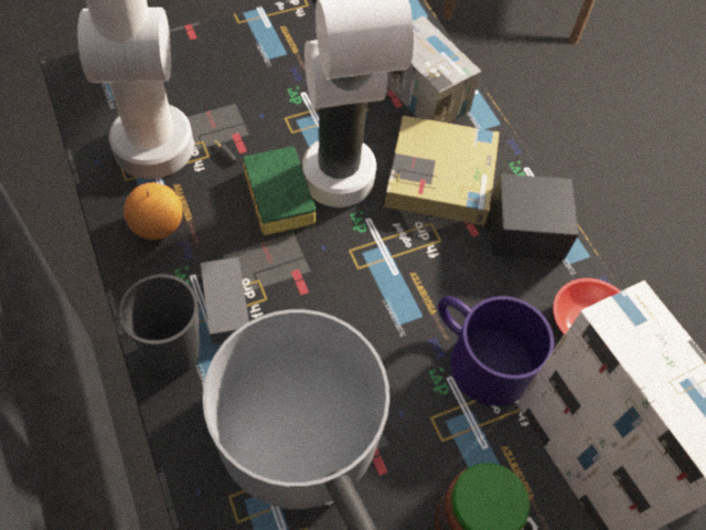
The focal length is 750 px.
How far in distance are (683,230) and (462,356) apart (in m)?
1.38

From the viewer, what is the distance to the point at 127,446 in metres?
1.55

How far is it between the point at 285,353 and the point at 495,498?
0.27 meters

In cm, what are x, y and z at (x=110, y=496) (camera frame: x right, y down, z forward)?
(-40.6, 38.8, 123.7)

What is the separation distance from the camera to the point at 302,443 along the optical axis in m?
0.75

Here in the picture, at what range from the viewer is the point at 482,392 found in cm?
76.3

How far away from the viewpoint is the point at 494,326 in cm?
81.6

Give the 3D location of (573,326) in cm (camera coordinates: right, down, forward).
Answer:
(18.2, 5.1, 62.4)

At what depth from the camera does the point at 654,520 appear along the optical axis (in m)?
0.62

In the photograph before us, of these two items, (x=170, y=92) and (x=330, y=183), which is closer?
(x=330, y=183)

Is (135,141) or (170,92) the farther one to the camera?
(170,92)

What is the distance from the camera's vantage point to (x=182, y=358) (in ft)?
2.43

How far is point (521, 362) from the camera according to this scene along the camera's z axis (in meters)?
0.81

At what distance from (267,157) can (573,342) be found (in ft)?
1.44

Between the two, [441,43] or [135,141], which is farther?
[441,43]

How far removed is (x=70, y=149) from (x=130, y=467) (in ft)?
2.71

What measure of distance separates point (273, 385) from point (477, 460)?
0.22 meters

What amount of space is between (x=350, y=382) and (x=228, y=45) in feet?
1.72

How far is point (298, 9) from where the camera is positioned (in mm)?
1080

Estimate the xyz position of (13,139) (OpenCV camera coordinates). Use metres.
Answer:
(-0.899, -0.332, 1.945)

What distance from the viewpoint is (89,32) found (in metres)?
0.75
